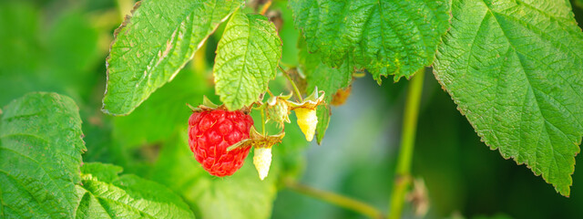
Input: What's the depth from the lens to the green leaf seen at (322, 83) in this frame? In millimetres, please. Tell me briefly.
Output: Maybe 231 mm.
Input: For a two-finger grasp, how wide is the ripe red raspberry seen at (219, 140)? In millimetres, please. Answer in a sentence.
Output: I'd estimate 18 mm.
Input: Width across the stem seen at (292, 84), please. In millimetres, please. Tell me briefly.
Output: Just about 1 mm.
